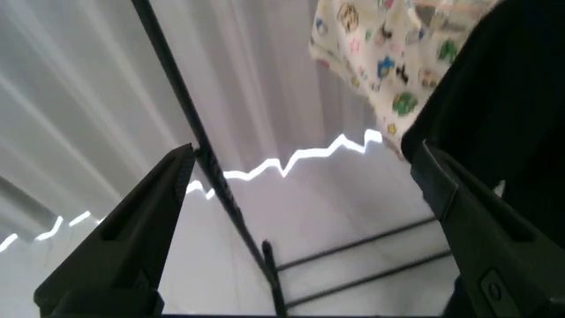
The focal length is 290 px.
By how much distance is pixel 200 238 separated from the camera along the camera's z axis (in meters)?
1.260

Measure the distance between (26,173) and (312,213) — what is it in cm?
120.5

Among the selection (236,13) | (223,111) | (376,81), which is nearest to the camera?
(376,81)

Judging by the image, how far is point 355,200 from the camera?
1.278 m

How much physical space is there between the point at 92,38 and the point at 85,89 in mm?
196

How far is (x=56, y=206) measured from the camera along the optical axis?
4.361 ft

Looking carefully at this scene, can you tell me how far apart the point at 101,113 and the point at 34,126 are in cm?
23.4

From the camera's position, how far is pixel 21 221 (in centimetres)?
130.3

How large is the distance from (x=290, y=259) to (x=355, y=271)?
25.1cm

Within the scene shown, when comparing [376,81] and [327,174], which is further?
[327,174]

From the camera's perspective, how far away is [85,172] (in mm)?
1241

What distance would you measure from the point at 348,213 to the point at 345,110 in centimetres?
49.5

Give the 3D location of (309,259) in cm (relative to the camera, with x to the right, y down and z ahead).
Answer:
(11.9, 39.0, 112.8)

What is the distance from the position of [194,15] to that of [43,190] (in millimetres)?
1020

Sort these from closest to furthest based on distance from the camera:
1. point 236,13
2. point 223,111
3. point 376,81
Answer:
point 376,81 → point 236,13 → point 223,111

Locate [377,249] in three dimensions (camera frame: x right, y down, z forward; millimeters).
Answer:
(383, 349, 1116)

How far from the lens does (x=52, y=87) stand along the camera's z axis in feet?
3.211

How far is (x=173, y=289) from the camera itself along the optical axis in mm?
1126

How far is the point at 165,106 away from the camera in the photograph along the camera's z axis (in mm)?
1133

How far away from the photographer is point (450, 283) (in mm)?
987

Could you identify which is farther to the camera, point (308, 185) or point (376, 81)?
point (308, 185)

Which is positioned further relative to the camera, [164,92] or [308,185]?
[308,185]

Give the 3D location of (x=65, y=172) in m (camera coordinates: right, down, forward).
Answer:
(-0.911, 0.053, 1.215)
